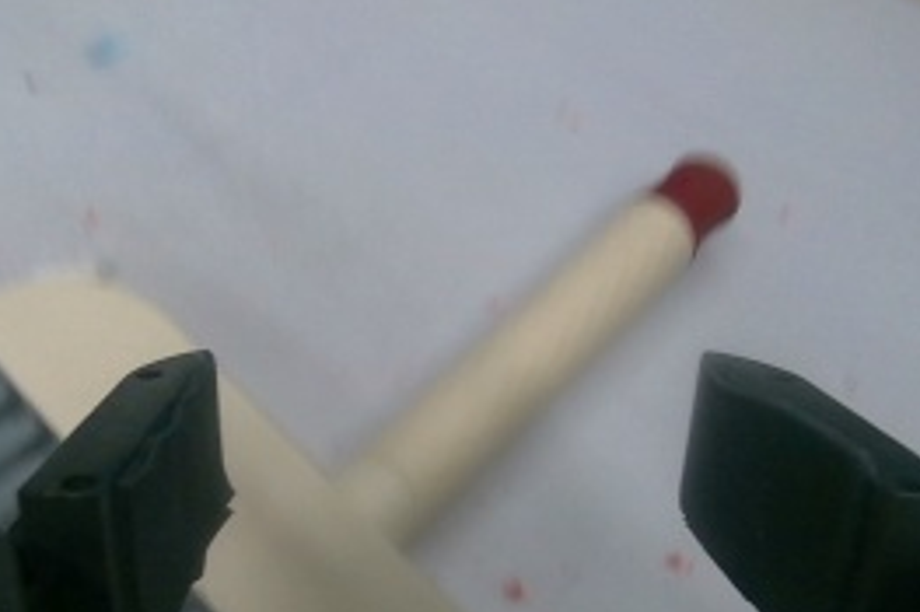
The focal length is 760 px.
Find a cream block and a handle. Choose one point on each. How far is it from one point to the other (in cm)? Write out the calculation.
Cream block: pixel (320, 575), depth: about 14.0 cm
Handle: pixel (529, 365), depth: about 18.5 cm
Gap across the image: about 6.1 cm
Depth gap = 18.5 - 14.0 = 4.5 cm
Straight-line distance = sqrt(gap across the image^2 + depth gap^2) = sqrt(6.1^2 + 4.5^2) = 7.6 cm
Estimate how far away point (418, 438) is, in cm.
16.7
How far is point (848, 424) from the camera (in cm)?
7.8
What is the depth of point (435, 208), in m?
0.207
